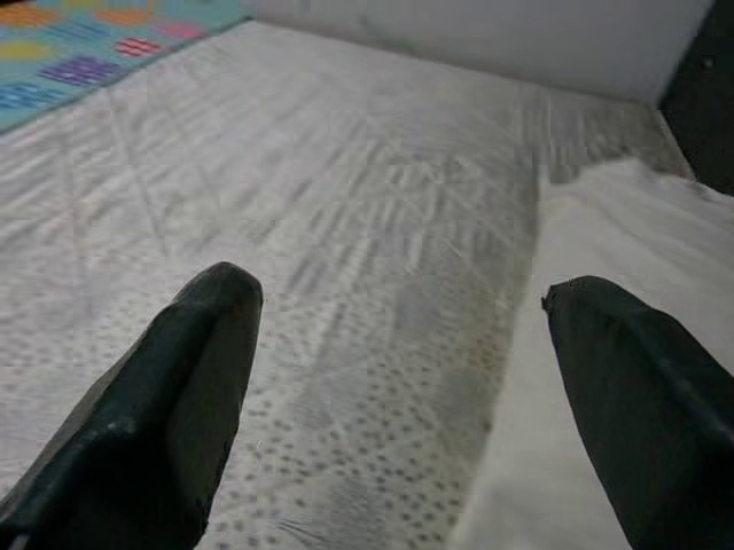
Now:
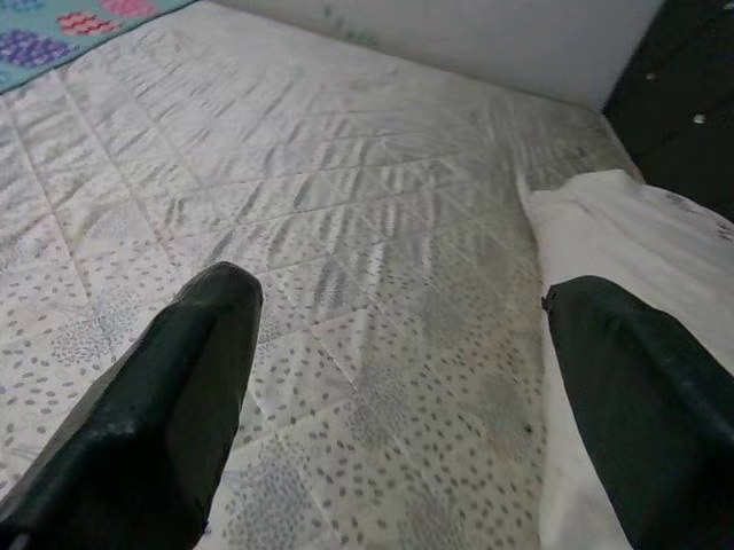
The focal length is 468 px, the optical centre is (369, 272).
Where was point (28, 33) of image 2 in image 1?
[88, 58]
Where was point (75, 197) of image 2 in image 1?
[92, 194]
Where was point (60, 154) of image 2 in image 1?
[89, 157]
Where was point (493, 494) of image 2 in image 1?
[430, 488]
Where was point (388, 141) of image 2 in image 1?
[403, 141]
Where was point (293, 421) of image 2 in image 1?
hidden
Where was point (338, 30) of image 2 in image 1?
[376, 39]
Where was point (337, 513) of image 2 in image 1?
[258, 488]
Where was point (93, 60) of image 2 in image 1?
[139, 77]
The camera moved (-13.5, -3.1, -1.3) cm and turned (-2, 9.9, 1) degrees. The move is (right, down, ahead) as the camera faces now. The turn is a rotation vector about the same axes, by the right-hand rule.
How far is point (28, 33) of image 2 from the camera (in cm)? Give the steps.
Same point in image 1: (88, 58)
Lens distortion: small
Without the rotation = (88, 58) rotated by (2, -9.9, -1) degrees = (-48, 13)
Shift in x = -48 - 28 = -76 px
Pixels from centre = -48 - 369 = -417 px
Depth = (focal length × move right - pixels from centre × move ahead) / shift = (468 × (-13.5) - (-417) × (-1.3)) / (-76) = (-6318 - 542.1) / (-76) = -6860.1 / (-76) = 90.3 cm
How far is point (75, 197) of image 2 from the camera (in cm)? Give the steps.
Same point in image 1: (92, 194)
Lens distortion: small
Without the rotation = (92, 194) rotated by (2, -9.9, -1) degrees = (-35, 172)
Shift in x = -35 - 75 = -110 px
Pixels from centre = -35 - 369 = -404 px
Depth = (focal length × move right - pixels from centre × move ahead) / shift = (468 × (-13.5) - (-404) × (-1.3)) / (-110) = (-6318 - 525.2) / (-110) = -6843.2 / (-110) = 62.2 cm
